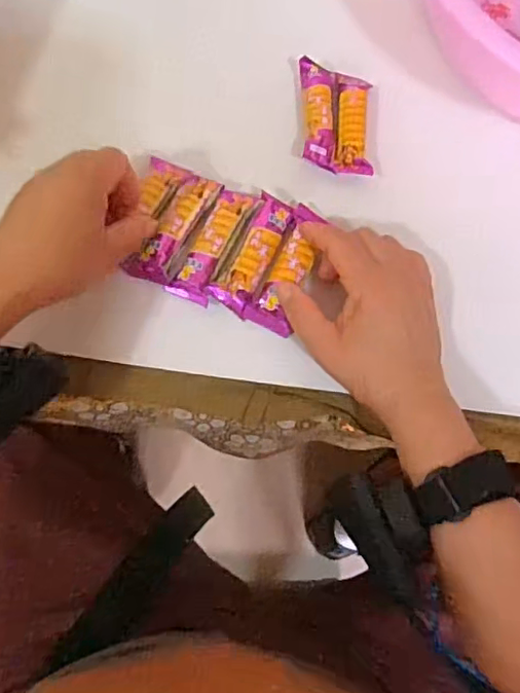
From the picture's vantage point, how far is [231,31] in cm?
45.8

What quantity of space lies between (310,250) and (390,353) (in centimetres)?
9.7

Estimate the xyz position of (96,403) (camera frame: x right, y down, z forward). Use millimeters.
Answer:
(-111, 37, 416)

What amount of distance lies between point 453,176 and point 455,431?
0.200 metres

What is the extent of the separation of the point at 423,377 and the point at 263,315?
0.111 metres

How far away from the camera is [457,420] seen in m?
0.359

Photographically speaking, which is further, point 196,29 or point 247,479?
point 247,479

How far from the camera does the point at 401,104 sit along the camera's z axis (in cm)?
44.5

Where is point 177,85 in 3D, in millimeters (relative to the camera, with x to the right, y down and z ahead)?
(-66, -210, 455)

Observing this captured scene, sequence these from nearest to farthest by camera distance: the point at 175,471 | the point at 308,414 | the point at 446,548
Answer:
the point at 446,548
the point at 308,414
the point at 175,471

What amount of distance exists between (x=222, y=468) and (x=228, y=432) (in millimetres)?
456

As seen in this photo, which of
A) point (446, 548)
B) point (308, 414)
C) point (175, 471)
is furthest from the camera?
point (175, 471)

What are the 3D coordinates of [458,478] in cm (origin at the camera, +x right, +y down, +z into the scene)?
(11.1, 7.2, 33.7)

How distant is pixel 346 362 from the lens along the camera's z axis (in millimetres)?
364

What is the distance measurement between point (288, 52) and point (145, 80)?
0.387 feet

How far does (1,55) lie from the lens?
43.1 centimetres

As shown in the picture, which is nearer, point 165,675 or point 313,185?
point 165,675

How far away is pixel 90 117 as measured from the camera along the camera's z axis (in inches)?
17.54

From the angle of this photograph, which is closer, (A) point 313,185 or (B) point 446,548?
(B) point 446,548

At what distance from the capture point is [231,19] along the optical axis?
459 mm

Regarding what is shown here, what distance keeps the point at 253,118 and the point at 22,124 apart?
17.6 centimetres

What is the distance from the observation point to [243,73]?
17.98 inches

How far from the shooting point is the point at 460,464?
33.7 centimetres
